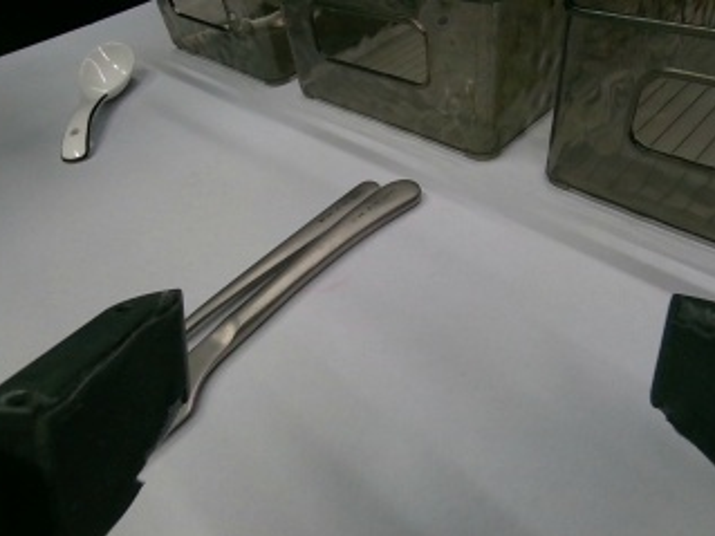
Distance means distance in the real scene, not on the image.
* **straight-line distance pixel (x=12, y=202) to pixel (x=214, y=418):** 22 centimeters
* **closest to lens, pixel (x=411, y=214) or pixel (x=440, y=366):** pixel (x=440, y=366)
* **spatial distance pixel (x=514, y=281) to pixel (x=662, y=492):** 8 centimeters
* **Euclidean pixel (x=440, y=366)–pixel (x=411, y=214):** 8 centimeters
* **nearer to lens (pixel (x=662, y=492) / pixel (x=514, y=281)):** pixel (x=662, y=492)
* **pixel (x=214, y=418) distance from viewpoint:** 17 centimeters
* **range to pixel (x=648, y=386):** 15 centimeters
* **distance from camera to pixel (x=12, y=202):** 29 centimeters
